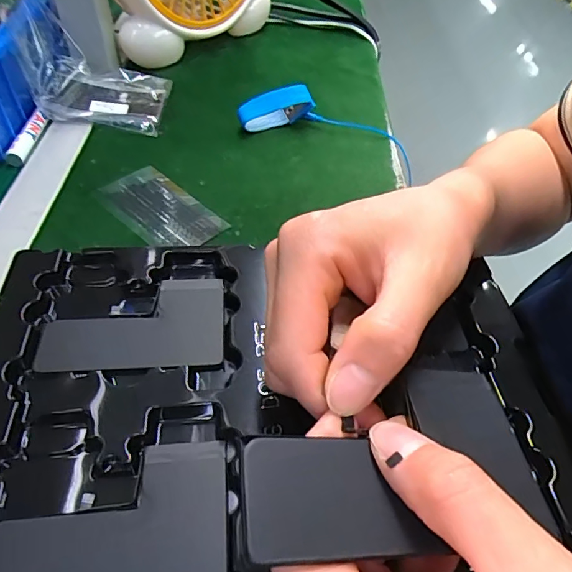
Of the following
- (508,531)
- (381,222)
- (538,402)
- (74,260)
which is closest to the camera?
(508,531)

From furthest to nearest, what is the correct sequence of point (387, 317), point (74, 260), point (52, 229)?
point (52, 229) > point (74, 260) > point (387, 317)

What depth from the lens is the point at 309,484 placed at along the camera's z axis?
0.422ft

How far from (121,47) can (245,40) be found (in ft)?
0.537

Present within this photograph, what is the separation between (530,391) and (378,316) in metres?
0.137

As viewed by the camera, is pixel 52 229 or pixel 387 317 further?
pixel 52 229

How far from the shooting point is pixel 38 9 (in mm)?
406

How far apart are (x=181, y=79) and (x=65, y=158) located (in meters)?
0.176

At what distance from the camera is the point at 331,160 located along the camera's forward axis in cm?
44.2

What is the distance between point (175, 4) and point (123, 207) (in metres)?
0.341

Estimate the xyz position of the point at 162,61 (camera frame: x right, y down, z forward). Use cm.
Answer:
(-14.1, -25.6, 52.7)

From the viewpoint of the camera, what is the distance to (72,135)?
43.0 centimetres

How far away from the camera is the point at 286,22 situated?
626 millimetres

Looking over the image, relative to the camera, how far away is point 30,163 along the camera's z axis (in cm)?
39.6

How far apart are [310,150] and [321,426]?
349 mm

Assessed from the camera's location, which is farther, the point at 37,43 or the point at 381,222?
the point at 37,43

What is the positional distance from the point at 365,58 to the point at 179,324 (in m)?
0.462

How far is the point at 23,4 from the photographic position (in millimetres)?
392

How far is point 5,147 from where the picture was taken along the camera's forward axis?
15.93 inches

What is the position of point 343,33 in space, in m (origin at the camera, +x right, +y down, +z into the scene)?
(0.076, -0.335, 0.609)

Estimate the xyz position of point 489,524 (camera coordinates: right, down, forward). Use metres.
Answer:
(0.048, 0.057, 0.110)

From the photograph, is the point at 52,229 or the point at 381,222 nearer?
the point at 381,222

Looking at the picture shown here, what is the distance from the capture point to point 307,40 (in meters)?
0.598
